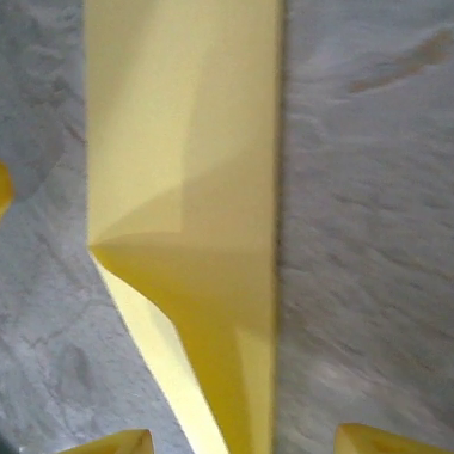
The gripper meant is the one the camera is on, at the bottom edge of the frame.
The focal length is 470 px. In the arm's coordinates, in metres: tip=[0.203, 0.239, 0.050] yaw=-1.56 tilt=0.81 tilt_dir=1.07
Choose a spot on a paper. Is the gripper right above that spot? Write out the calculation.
Paper: at (183, 60)
Where the gripper would land: (339, 400)
Offset right in the picture ≈ -0.051 m
Offset up in the picture ≈ 0.097 m
Picture right, in the arm's axes = (cos(yaw), sin(yaw)) = (cos(-1.56), sin(-1.56)) = (0.011, -1.000)
Picture up, in the arm's axes = (-sin(yaw), cos(yaw)) = (1.000, 0.011)
Move = offset right × picture right + offset up × picture up = -0.051 × (0.011, -1.000) + 0.097 × (1.000, 0.011) = (0.096, 0.052) m
New position = tip + move = (0.203, 0.239) + (0.096, 0.052) = (0.299, 0.291) m
Distance to move = √(0.096² + 0.052²) = 0.109 m
Lined up (within 0.02 m)? 0.109 ≥ 0.02, so no
